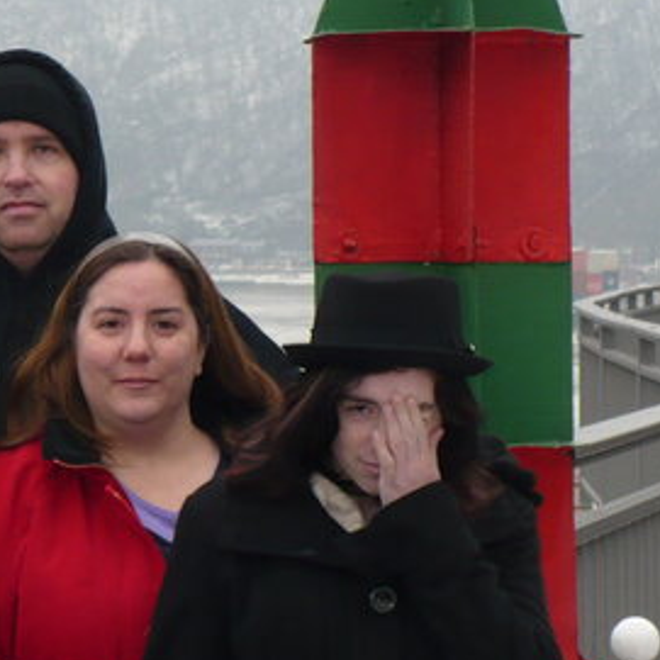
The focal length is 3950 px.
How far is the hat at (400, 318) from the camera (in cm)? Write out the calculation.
Opposite edges: (287, 352), (489, 360)
True size ≈ 22.6 cm
Apparent size = √((489 − 287)² + (360 − 352)²) = 202 px
Distance from the camera = focal length × true size ÷ apparent size = 3950 × 22.6 ÷ 202 = 441.9 cm
